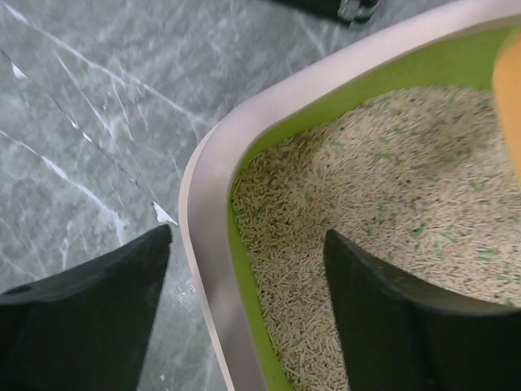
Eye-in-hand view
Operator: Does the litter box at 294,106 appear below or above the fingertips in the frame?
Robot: above
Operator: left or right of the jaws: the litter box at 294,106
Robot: right
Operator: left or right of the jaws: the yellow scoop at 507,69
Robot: right
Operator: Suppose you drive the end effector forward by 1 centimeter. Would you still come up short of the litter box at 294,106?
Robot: yes
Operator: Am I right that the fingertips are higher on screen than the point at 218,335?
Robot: yes
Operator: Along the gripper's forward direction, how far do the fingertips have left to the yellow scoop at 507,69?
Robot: 0.5 inches
